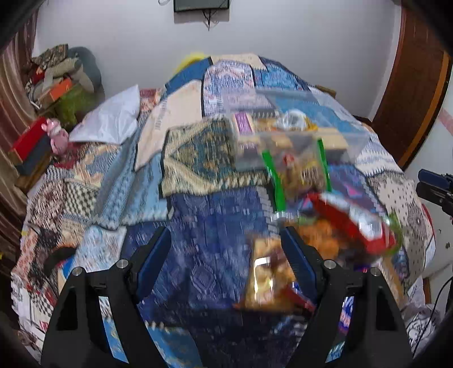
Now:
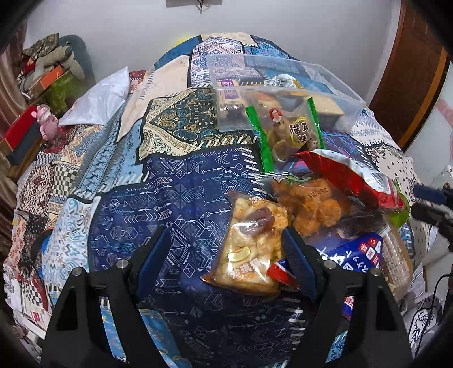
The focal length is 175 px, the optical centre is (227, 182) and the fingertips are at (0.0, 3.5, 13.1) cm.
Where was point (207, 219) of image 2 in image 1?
[230, 255]
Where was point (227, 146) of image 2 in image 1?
[245, 187]
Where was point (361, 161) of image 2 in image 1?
[362, 200]
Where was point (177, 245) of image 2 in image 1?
[204, 275]
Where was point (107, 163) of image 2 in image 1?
[127, 193]
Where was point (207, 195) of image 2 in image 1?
[230, 234]
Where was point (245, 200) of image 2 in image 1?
[263, 240]
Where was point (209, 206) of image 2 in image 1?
[231, 244]
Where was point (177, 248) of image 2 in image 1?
[204, 278]
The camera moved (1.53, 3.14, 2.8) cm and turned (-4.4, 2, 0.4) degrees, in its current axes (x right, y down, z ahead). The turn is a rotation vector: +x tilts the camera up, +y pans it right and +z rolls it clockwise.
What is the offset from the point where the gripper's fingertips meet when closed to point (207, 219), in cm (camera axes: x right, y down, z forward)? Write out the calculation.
Same point in image 1: (230, 255)
Lens distortion: too large to triangulate
Estimated depth ≈ 15.6 cm
Right of the camera = (x − centre x) × depth / focal length = (207 − 227) × 15.6 / 175 = -1.8 cm
Down from the camera = (y − centre y) × depth / focal length = (219 − 182) × 15.6 / 175 = 3.3 cm
Offset = (right, down, depth) − fingertips = (-1.8, 3.3, 15.6) − (0.0, 3.5, 13.1) = (-1.8, -0.2, 2.5) cm
Between the fingers? no
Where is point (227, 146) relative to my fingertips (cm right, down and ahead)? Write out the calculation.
Same point in image 1: (245, 187)
Lens distortion: small
With the camera's turn undone = (245, 187) rotated by (4.4, -2, -0.4) degrees = (239, 173)
Parallax in y = 173 − 146 = 27 px
Pixels from centre = 173 − 182 = -9 px
Depth = (focal length × move down − pixels from centre × move ahead) / parallax = (175 × 3.14 − (-9) × 2.8) / 27 = (549.5 − (-25.2)) / 27 = 574.7 / 27 = 21.3 cm
Right of the camera ≈ 0.1 cm
Down from the camera ≈ -4.5 cm
Offset = (right, down, depth) − fingertips = (0.1, -4.5, 21.3) − (0.0, 3.5, 13.1) = (0.1, -8.0, 8.2) cm
Between the fingers? no
